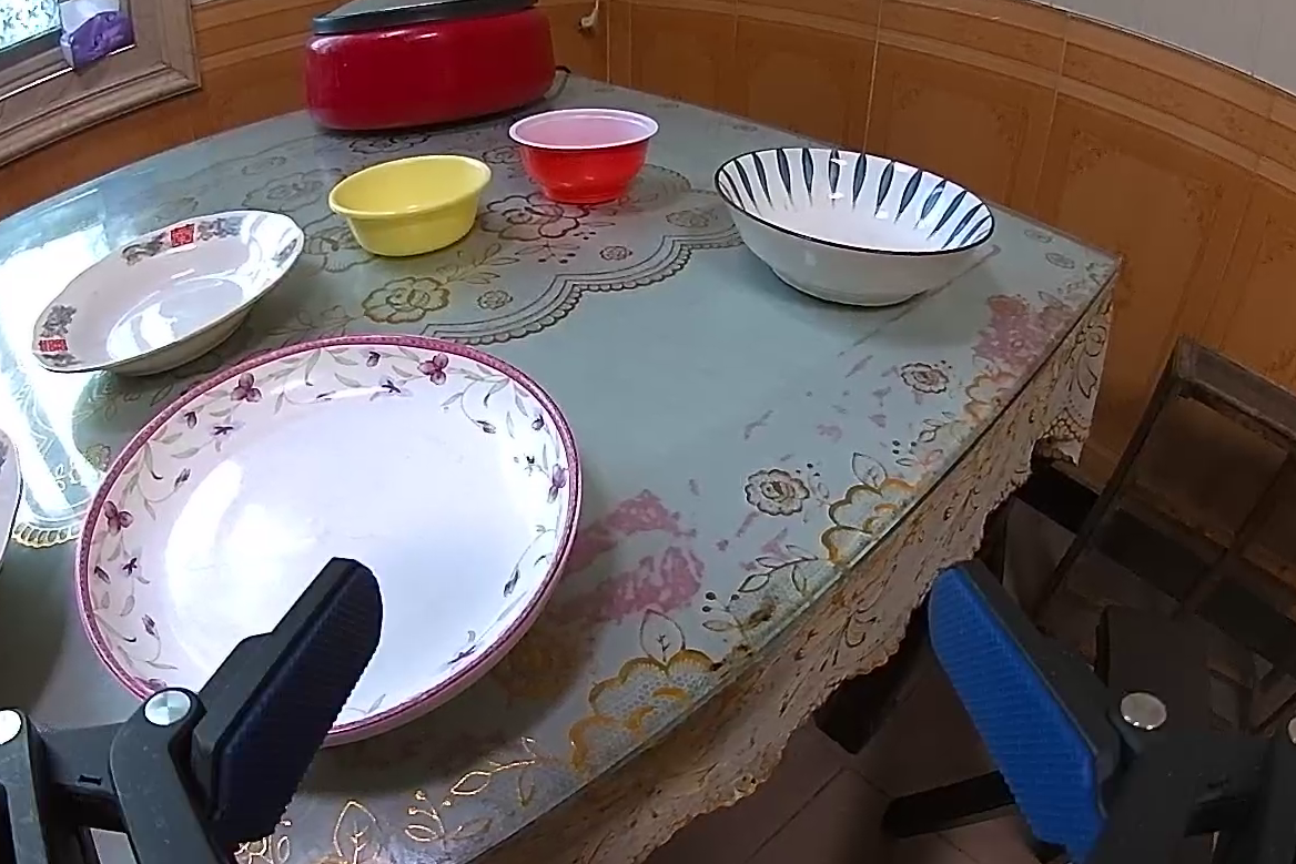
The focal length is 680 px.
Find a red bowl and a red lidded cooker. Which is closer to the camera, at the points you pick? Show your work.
Red bowl: at (584, 152), depth ≈ 48.3 cm
Red lidded cooker: at (432, 56), depth ≈ 66.6 cm
Depths: 48.3 < 66.6
Answer: red bowl
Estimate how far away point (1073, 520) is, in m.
1.266
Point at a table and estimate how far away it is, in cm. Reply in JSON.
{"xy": [759, 388], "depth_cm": 33.4}
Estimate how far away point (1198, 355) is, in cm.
79.1
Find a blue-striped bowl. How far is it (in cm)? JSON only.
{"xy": [853, 222], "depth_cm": 47.6}
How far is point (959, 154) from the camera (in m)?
1.219
